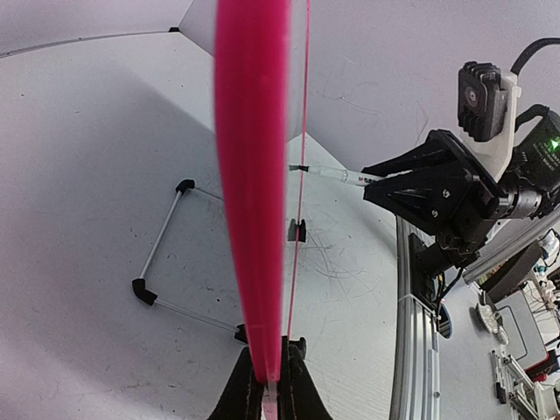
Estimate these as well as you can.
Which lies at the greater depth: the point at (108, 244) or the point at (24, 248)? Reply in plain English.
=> The point at (108, 244) is farther.
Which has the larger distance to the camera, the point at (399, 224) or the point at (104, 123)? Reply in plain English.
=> Farther: the point at (399, 224)
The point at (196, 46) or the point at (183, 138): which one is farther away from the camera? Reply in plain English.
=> Probably the point at (196, 46).
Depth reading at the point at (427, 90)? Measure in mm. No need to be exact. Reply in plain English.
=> Depth: 563 millimetres.
